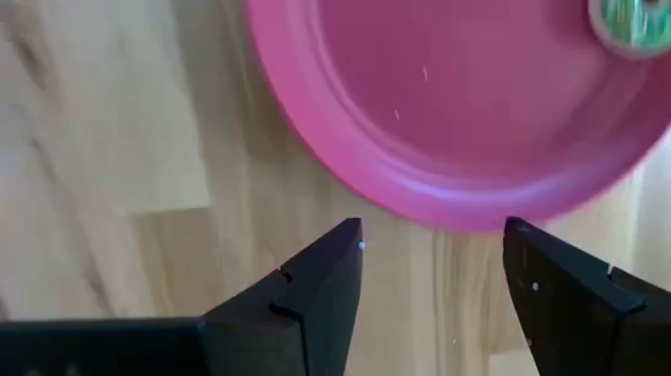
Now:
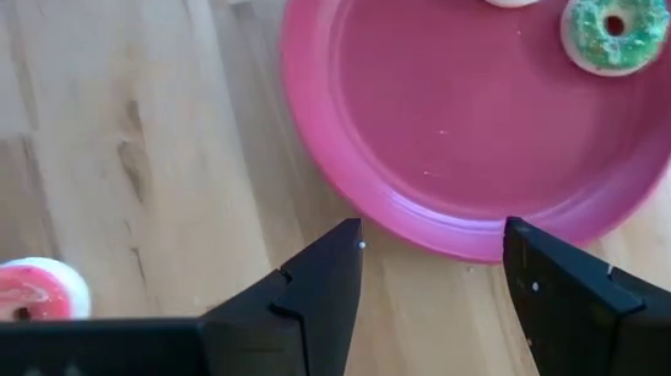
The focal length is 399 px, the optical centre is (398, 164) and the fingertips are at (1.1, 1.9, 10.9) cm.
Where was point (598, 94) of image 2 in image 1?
[602, 69]
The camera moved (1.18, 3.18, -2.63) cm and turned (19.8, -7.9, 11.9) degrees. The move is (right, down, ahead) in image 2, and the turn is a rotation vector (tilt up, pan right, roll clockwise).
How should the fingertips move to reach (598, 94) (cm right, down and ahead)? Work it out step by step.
In image 1: (602, 69)
Lens distortion: small
Without the rotation = (602, 69) rotated by (-19.8, 7.9, -11.9) degrees = (655, 159)
Parallax in y = 159 - 94 = 65 px
Pixels from centre = 159 - 164 = -5 px
Depth = (focal length × move down - pixels from centre × move ahead) / parallax = (399 × 3.18 - (-5) × (-2.63)) / 65 = (1268.82 - 13.15) / 65 = 1255.67 / 65 = 19.3 cm
Right of the camera = (x - centre x) × depth / focal length = (598 - 398) × 19.3 / 399 = 9.7 cm
Down from the camera = (y - centre y) × depth / focal length = (94 - 164) × 19.3 / 399 = -3.4 cm
Offset = (right, down, depth) - fingertips = (9.7, -3.4, 19.3) - (1.1, 1.9, 10.9) = (8.6, -5.3, 8.4) cm
Would closing now pinch that exact spot? no
